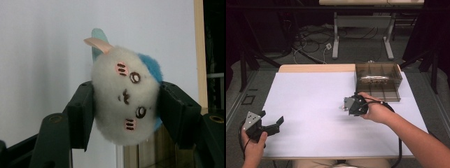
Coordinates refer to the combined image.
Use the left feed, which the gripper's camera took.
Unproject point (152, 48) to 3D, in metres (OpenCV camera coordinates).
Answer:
(0.070, -0.060, 0.257)

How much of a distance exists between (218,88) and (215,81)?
9.4 cm

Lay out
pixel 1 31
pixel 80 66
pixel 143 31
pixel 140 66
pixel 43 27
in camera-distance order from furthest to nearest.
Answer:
pixel 143 31
pixel 80 66
pixel 43 27
pixel 1 31
pixel 140 66

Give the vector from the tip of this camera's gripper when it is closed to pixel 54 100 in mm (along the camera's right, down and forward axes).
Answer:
(-72, 11, 50)

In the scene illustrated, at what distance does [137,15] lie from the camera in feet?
0.787

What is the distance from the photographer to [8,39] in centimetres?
14.2

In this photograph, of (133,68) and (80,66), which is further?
(80,66)

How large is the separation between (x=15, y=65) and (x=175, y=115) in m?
0.145

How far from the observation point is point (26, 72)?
149 millimetres

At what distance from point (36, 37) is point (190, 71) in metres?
0.298

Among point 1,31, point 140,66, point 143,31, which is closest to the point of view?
point 140,66

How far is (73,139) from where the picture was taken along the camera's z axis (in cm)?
6.9

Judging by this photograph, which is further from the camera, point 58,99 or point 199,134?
point 58,99

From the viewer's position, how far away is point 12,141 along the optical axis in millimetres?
141

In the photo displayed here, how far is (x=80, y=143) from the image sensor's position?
0.229 feet

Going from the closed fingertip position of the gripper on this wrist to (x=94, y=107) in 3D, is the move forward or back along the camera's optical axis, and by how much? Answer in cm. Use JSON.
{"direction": "back", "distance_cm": 3.2}

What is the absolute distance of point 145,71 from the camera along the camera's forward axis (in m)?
0.083

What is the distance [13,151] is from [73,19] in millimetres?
159

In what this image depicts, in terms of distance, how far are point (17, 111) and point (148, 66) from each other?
0.129m

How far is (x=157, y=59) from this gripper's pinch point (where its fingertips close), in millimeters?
173

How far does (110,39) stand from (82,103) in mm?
158

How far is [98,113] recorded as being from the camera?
0.078 metres

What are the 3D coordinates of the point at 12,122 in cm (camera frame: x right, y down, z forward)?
(-9.2, 3.6, 14.1)

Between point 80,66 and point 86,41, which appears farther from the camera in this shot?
point 80,66

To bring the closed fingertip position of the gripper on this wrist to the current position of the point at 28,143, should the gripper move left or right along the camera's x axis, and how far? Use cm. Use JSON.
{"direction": "left", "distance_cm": 4.4}

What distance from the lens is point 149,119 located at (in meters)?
0.079

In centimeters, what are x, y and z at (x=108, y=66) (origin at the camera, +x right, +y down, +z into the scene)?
(-0.2, -0.9, 7.8)
